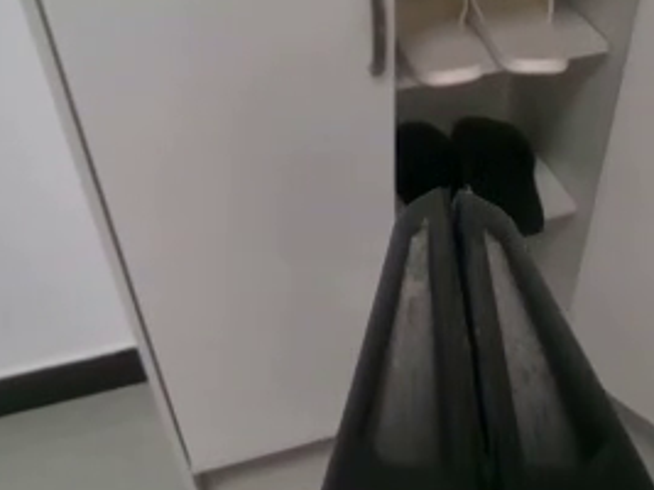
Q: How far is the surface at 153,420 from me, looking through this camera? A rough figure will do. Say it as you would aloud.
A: one thousand two hundred eighty millimetres
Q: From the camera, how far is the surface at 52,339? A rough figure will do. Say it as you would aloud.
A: one thousand two hundred thirty-two millimetres
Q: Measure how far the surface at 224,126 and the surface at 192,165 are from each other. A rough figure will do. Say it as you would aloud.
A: forty-seven millimetres
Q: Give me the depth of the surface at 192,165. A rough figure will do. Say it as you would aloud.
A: seven hundred twenty-one millimetres
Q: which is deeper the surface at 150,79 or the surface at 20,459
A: the surface at 20,459
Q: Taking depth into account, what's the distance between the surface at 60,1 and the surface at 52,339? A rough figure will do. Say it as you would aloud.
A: seven hundred forty millimetres
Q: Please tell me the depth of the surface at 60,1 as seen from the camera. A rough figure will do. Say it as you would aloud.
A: five hundred ninety-eight millimetres
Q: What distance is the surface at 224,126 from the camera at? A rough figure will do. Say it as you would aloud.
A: seven hundred four millimetres
